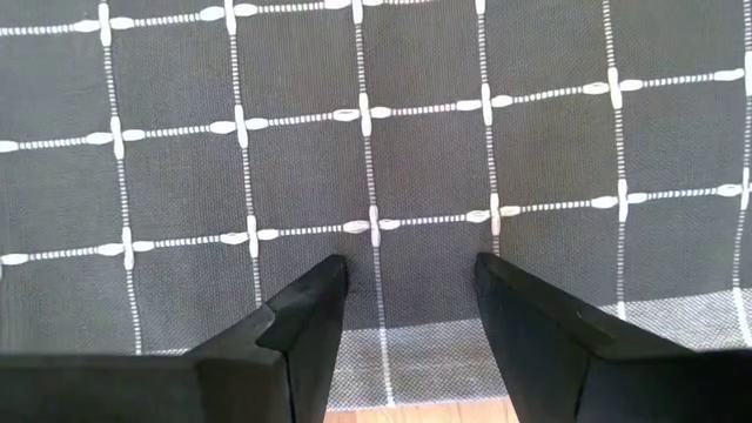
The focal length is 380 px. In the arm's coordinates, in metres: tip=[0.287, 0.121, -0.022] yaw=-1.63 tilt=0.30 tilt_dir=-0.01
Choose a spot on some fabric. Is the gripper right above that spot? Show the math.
Fabric: pixel (241, 139)
Going straight down, the gripper lands at: (414, 277)
Gap right in the image ≈ -0.049 m
Gap up in the image ≈ 0.039 m
Image right, in the arm's axes = (cos(yaw), sin(yaw)) = (cos(-1.63), sin(-1.63)) = (-0.059, -0.998)
Image up, in the arm's axes = (-sin(yaw), cos(yaw)) = (0.998, -0.059)
Move = gap right * image right + gap up * image up = -0.049 * (-0.059, -0.998) + 0.039 * (0.998, -0.059) = (0.042, 0.047) m
Target = tip + move = (0.287, 0.121) + (0.042, 0.047) = (0.329, 0.168) m
Distance to move = sqrt(0.042^2 + 0.047^2) = 0.063 m
Lined up (within 0.02 m)? 0.063 >= 0.02, so no
